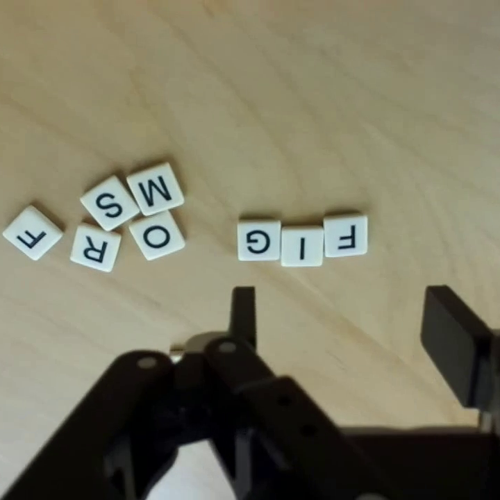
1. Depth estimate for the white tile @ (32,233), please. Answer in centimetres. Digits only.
22
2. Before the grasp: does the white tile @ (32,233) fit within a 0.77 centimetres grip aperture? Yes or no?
no
